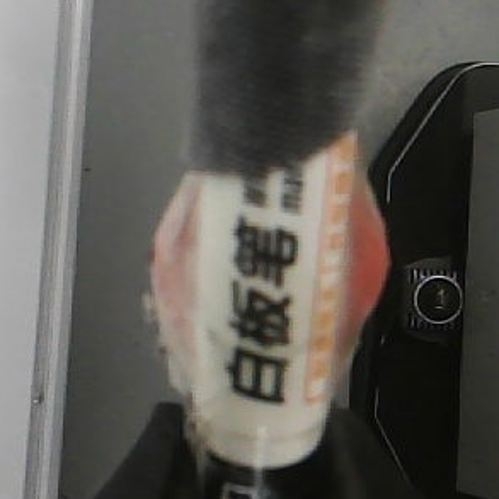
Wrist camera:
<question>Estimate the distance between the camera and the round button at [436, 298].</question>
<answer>About 0.844m.</answer>
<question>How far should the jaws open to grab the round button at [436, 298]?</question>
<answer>About 0.049m.</answer>
